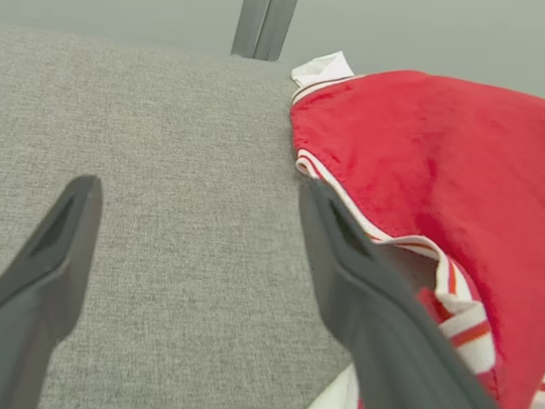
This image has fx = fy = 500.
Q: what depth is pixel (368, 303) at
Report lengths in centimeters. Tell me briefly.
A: Estimated at 7.9 cm.
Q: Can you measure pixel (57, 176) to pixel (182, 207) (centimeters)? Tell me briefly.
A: 6.2 cm
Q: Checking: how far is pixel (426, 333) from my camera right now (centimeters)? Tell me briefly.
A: 7.4 cm or so.
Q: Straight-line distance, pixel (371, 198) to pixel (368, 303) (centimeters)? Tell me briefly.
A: I get 18.8 cm.
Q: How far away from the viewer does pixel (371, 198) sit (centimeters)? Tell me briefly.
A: Somewhere near 26.3 cm.
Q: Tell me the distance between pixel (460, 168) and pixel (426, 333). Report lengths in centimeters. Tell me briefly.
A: Best guess: 19.5 cm.
